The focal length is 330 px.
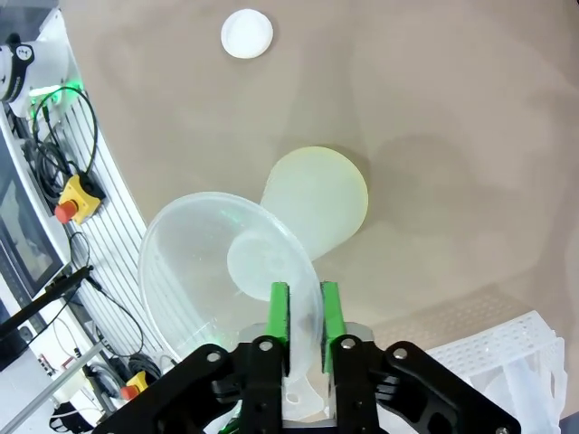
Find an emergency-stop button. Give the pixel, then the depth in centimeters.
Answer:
[70,204], 54.8 centimeters

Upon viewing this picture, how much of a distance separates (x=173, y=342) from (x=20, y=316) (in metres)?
0.536

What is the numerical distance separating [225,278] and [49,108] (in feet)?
2.225

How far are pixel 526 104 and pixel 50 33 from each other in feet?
2.857

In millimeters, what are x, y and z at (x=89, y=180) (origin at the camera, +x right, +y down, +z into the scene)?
(-422, -83, 593)

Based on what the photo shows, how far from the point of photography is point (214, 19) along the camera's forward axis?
0.993ft

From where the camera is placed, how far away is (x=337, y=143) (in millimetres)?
315

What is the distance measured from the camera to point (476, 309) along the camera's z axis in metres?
0.329

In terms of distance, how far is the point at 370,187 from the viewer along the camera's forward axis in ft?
1.057

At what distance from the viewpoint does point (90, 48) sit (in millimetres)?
355

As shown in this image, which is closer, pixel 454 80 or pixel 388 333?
pixel 454 80

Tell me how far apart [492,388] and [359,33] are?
476mm

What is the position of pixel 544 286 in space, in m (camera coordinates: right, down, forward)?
(0.294, 0.077, 0.295)

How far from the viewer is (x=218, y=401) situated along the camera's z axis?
0.300 ft

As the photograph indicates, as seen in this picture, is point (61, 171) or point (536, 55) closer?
point (536, 55)

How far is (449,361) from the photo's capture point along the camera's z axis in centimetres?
32.1

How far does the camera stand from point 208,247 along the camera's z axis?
167 millimetres

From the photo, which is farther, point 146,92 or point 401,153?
point 146,92
